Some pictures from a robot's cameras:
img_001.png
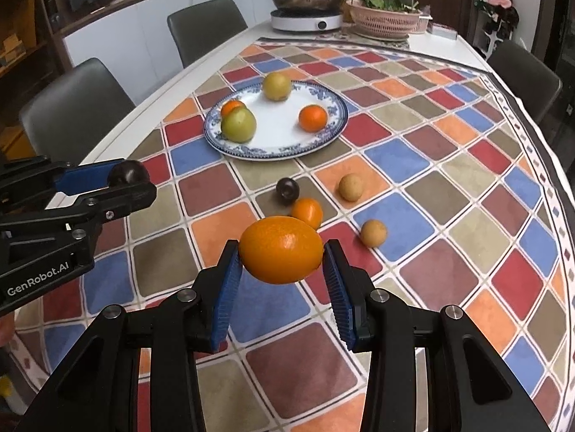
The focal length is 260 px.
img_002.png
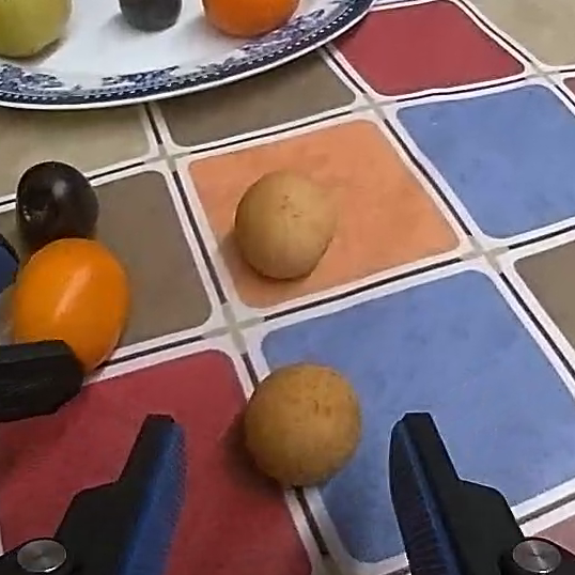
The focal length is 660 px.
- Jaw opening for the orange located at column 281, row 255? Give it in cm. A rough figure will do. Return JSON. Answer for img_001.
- {"answer_cm": 4}
